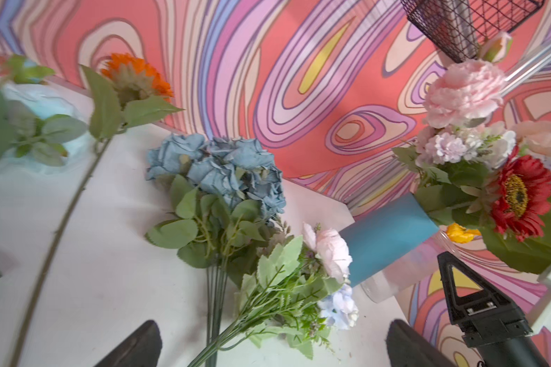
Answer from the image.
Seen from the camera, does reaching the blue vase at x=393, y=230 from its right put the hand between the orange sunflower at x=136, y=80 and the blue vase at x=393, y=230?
No.

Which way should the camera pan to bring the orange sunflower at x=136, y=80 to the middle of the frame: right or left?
Left.

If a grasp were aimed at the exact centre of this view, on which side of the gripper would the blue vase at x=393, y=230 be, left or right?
Right.

